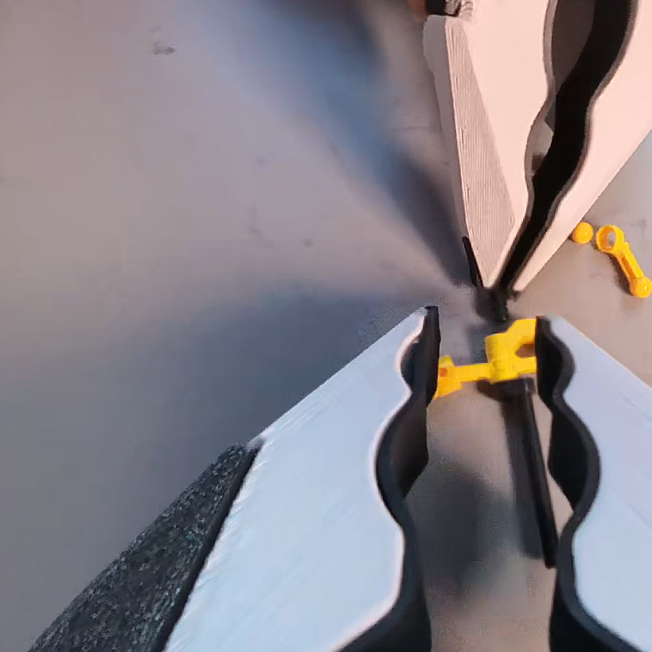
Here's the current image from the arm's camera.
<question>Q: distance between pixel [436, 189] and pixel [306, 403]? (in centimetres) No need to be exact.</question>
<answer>10 cm.</answer>
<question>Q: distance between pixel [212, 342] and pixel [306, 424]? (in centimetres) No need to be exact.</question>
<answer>9 cm.</answer>
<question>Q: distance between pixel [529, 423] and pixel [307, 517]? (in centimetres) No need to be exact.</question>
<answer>9 cm.</answer>
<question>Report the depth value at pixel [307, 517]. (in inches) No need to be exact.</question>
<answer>3 in.</answer>
